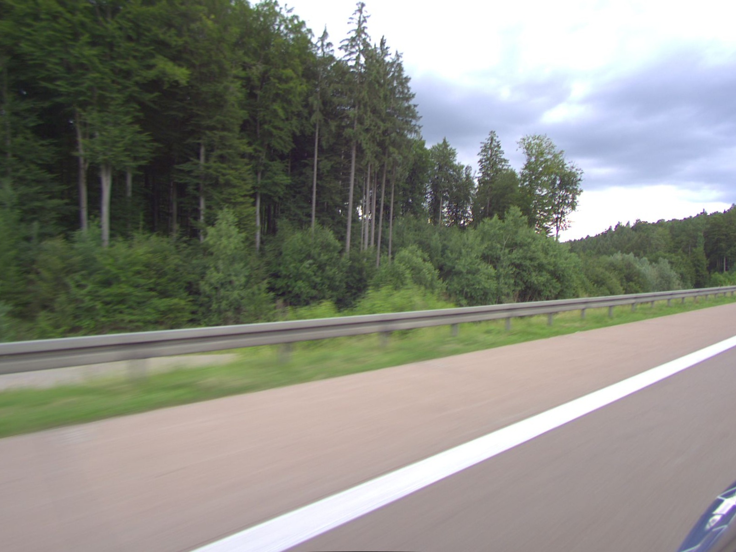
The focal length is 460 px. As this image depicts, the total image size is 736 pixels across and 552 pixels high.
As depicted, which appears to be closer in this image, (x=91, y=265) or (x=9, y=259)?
(x=91, y=265)

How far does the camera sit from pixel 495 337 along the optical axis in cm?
940

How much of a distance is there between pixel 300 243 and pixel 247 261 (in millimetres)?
6681

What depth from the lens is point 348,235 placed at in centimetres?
5487

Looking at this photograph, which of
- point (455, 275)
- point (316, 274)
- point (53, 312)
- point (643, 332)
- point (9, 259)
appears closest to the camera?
point (643, 332)

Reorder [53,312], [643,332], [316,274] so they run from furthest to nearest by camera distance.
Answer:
[316,274]
[53,312]
[643,332]

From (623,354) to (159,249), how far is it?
111ft

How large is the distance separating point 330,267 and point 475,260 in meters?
19.3

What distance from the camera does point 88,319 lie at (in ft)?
95.1

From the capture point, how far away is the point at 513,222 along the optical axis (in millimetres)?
68911

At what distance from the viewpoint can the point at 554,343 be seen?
30.8ft

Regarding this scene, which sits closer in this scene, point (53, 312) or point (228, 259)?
point (53, 312)

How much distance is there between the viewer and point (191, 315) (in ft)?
117

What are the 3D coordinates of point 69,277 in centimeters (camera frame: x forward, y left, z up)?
(2890, 1901, -8)

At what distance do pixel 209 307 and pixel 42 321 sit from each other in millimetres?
11496

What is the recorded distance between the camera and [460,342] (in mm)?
8863

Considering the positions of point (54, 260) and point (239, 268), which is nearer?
point (54, 260)

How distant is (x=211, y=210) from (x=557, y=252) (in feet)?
158

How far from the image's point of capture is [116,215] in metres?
43.9

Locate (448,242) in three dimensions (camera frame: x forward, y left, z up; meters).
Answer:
(68.58, -12.13, 4.91)

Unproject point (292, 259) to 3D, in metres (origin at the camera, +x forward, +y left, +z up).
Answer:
(43.24, 7.18, 1.52)

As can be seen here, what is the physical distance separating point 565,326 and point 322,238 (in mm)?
37664

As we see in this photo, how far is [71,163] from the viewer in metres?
52.5
